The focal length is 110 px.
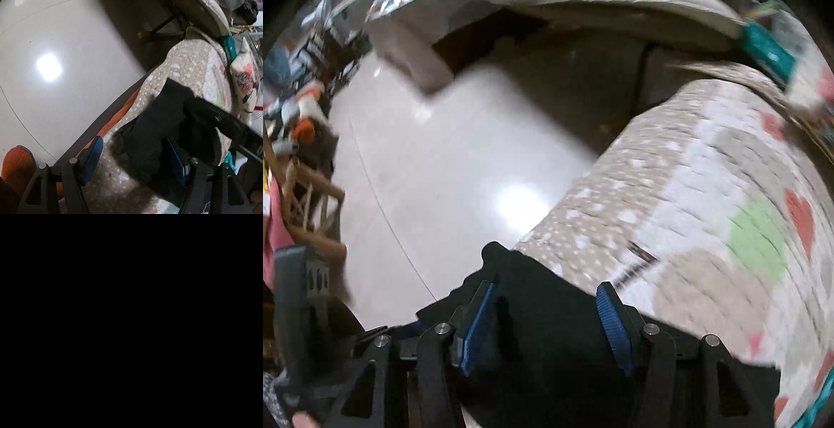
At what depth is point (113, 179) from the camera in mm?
103

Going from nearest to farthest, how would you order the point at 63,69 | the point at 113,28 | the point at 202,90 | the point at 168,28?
the point at 202,90, the point at 63,69, the point at 113,28, the point at 168,28

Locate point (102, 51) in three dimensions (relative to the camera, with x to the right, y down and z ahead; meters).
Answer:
(-0.129, -0.243, 0.443)

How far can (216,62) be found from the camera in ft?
0.958

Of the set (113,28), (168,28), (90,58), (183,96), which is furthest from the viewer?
(168,28)

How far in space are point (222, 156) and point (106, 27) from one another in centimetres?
85.8

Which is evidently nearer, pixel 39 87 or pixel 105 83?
pixel 39 87

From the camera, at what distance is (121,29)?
49.6 cm

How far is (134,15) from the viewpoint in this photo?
1.808ft

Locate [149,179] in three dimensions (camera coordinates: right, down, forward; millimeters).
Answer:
(20, 83, 109)

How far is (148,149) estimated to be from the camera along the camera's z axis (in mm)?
106

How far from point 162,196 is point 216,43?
20.89 inches

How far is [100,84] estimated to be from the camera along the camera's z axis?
44.6 cm

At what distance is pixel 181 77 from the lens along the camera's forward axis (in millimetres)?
191

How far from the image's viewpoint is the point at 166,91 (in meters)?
0.128

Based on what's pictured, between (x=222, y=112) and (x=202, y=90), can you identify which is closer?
(x=222, y=112)

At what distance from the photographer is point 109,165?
0.111 meters

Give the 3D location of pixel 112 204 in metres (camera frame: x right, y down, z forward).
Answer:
(-0.020, 0.101, 0.085)

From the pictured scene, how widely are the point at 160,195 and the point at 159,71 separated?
196mm

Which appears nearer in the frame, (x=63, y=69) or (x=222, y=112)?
(x=222, y=112)

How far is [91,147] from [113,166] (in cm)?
3.9

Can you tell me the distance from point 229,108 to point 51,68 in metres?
0.764

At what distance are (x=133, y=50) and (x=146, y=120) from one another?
1.719 feet
